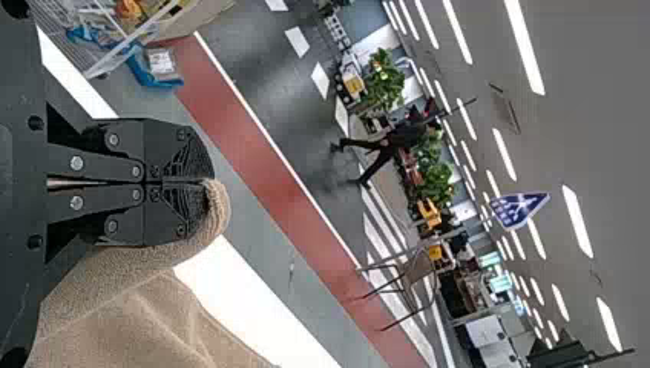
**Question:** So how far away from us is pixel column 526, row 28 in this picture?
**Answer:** 347 cm

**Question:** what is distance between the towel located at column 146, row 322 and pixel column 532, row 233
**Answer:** 769 cm

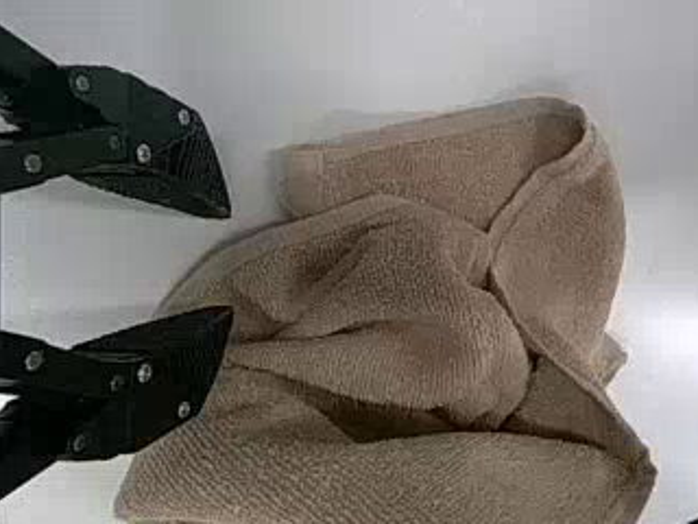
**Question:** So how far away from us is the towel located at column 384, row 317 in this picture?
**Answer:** 19 cm

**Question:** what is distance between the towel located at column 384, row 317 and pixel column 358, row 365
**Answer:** 2 cm

